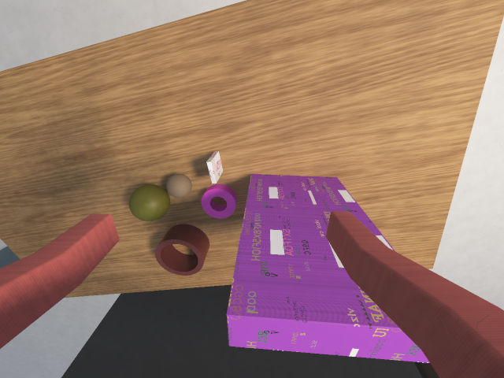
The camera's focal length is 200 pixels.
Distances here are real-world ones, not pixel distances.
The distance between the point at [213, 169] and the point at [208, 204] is 9.2 cm.
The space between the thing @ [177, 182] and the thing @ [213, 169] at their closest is 5.1 cm.
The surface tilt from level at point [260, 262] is 90°.
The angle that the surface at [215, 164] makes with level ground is 89°.
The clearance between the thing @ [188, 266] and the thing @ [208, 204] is 5.8 cm.
